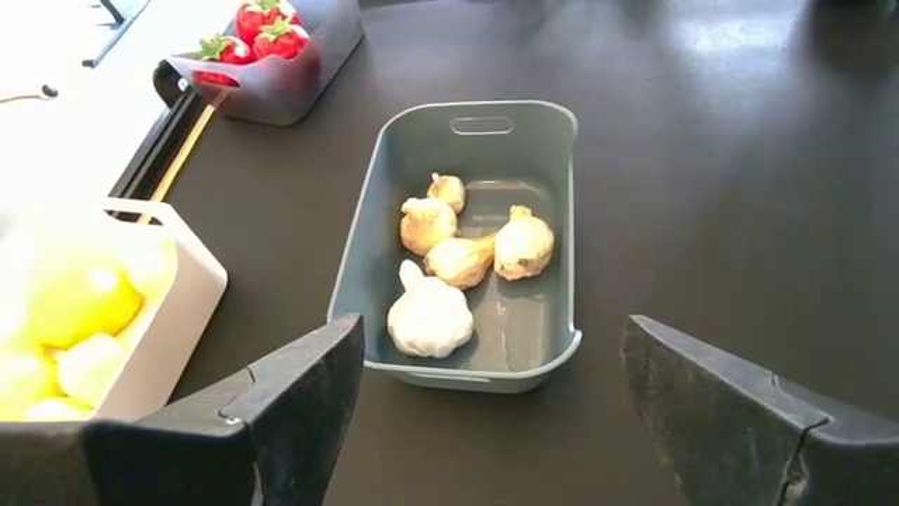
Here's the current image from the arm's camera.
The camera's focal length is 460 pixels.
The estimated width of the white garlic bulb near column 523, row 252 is 40mm.
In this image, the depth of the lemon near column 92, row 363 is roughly 326mm.
